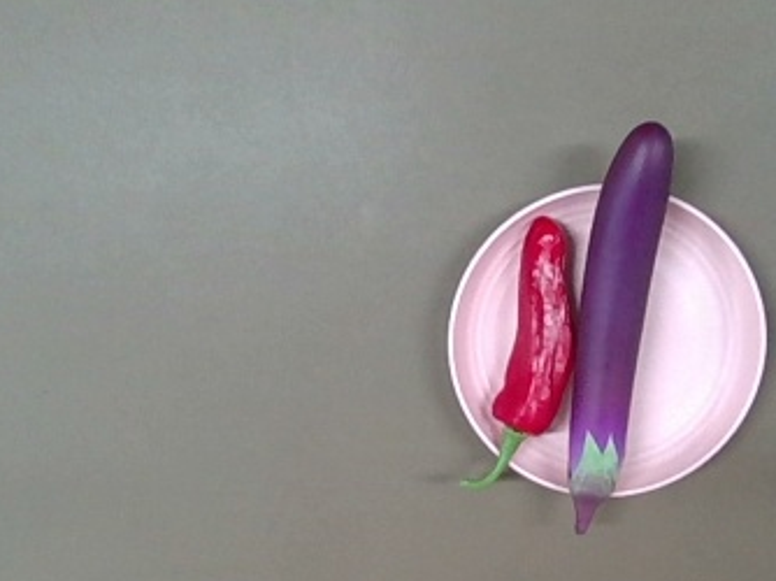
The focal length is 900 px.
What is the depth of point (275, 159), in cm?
58.2
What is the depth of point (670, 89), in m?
0.552
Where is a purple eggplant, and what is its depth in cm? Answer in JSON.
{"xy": [637, 180], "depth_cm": 50.1}
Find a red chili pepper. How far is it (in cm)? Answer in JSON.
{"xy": [540, 366], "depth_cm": 55.7}
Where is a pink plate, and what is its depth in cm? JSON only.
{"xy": [700, 370], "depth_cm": 58.4}
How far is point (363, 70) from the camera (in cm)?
56.5
